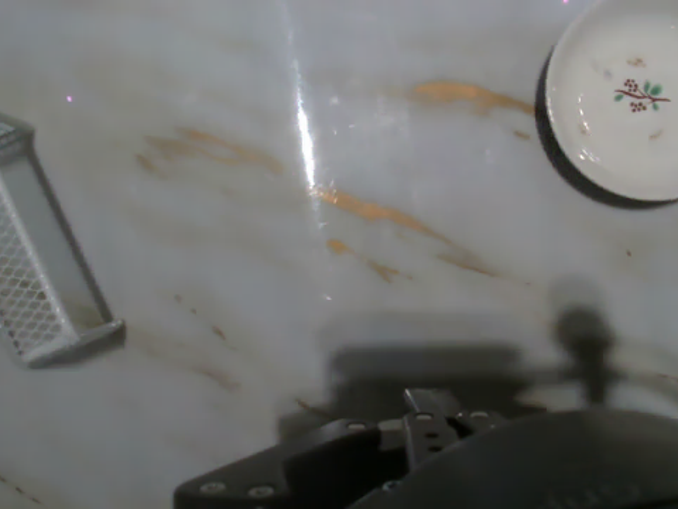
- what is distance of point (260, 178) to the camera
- 32.7 centimeters, roughly.
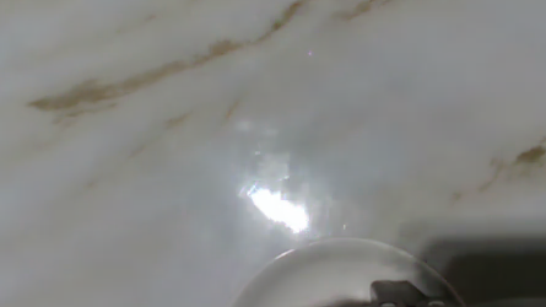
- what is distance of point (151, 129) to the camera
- 24.6 centimeters, roughly.
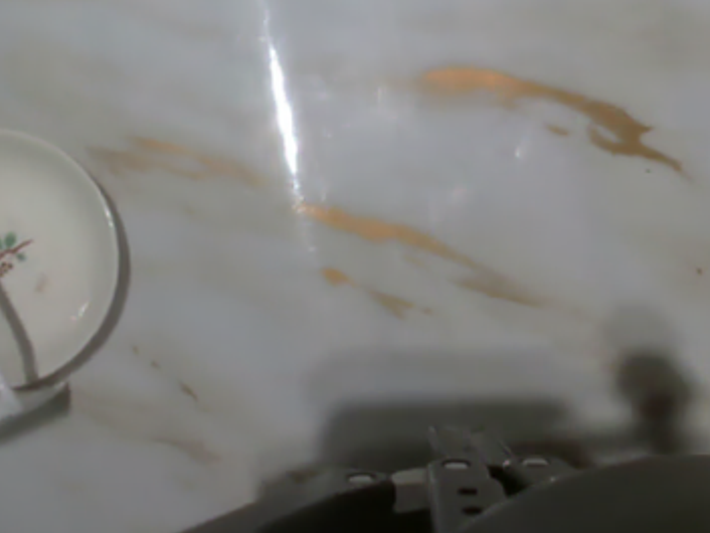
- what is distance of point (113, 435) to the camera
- 36.8 centimeters, roughly.
